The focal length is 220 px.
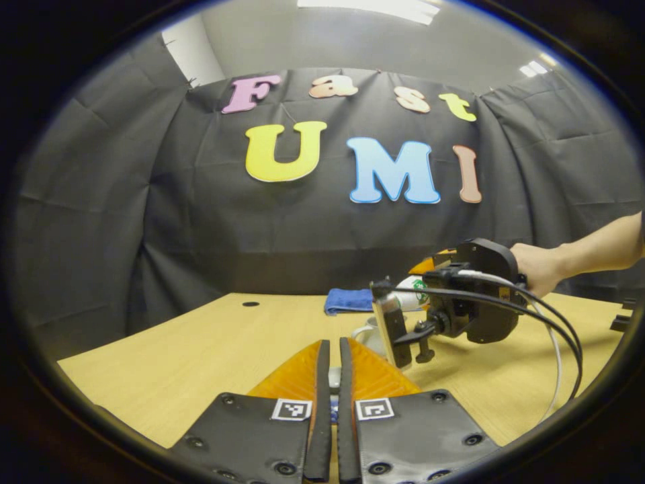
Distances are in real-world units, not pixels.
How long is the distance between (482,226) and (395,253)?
1.595 feet

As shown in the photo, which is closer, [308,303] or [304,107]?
[308,303]

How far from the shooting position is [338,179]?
2.623 feet

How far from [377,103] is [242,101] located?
67.3 cm

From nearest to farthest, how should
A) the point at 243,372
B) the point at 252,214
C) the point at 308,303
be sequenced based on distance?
the point at 243,372
the point at 308,303
the point at 252,214

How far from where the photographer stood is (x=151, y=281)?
0.713m

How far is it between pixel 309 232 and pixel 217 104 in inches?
36.50

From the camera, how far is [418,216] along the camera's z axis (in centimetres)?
78.8

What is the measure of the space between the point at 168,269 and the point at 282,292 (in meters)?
0.516

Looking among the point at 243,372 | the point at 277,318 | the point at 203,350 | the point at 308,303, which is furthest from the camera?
the point at 308,303

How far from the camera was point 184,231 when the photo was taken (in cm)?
75.0

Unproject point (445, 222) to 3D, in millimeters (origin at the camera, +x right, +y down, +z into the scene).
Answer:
(515, -97, 789)

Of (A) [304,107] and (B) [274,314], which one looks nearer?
(B) [274,314]

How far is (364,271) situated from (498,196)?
2.663 ft

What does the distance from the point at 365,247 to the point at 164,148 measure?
109.0 cm

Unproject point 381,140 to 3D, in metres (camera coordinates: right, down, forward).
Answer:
(0.249, -0.499, 0.803)

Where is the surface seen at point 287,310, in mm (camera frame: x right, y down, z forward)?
(-106, 234, 614)

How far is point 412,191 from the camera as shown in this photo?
78.6 cm

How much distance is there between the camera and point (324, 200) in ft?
2.611

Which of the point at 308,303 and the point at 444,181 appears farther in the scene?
the point at 444,181

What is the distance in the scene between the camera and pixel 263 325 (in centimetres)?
47.7

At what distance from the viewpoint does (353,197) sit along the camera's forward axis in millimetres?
791

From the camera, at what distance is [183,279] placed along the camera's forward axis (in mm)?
761
